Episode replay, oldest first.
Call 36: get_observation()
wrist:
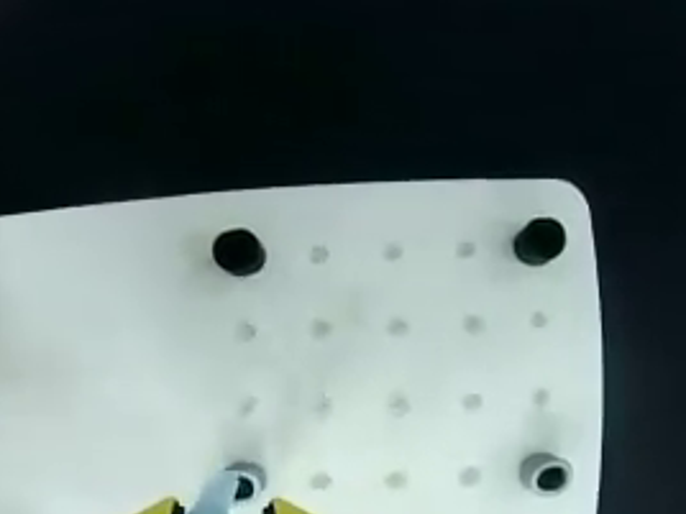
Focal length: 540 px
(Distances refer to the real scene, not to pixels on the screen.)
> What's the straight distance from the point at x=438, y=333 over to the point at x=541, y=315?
Around 1 inch, point to point.
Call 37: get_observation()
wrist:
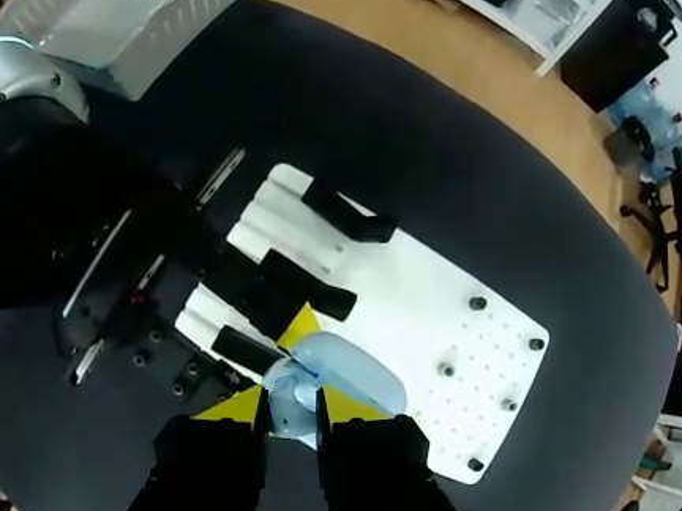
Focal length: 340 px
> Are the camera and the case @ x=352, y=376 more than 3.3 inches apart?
yes
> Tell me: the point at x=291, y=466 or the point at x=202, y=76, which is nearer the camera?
Looks like the point at x=291, y=466.
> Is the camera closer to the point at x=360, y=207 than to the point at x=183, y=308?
no
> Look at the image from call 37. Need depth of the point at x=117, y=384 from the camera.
Estimated at 8 inches.
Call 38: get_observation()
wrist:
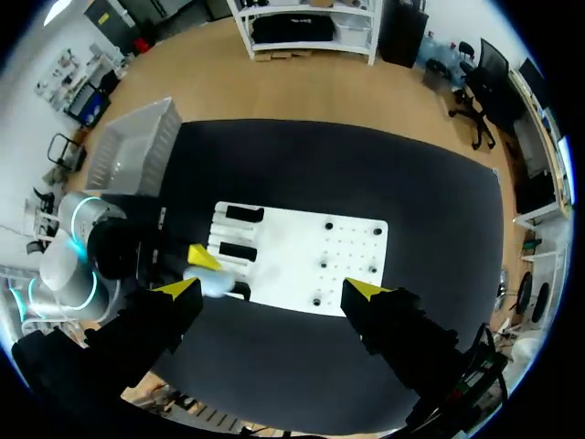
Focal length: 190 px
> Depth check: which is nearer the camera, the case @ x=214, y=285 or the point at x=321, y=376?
The case @ x=214, y=285 is nearer the lens.
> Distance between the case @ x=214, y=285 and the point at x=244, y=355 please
8 inches
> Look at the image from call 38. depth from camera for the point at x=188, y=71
About 62 inches from the camera.
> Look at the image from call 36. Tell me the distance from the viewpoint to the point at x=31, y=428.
Close to 5 inches.
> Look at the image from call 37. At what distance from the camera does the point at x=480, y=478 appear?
9 inches from the camera.
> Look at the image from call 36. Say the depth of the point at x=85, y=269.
Maybe 6 inches.
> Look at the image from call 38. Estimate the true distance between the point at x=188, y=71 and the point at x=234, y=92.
I'd say 36 inches.
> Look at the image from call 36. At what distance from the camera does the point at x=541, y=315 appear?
Approximately 6 inches.
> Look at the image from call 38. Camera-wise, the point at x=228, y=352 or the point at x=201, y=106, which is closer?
The point at x=228, y=352.
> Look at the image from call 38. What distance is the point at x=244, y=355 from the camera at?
The depth is 11 inches.
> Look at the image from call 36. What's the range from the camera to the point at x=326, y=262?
Estimated at 6 inches.
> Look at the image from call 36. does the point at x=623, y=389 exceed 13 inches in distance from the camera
no
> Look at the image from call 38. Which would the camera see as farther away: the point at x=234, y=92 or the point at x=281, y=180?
I'd go with the point at x=234, y=92.
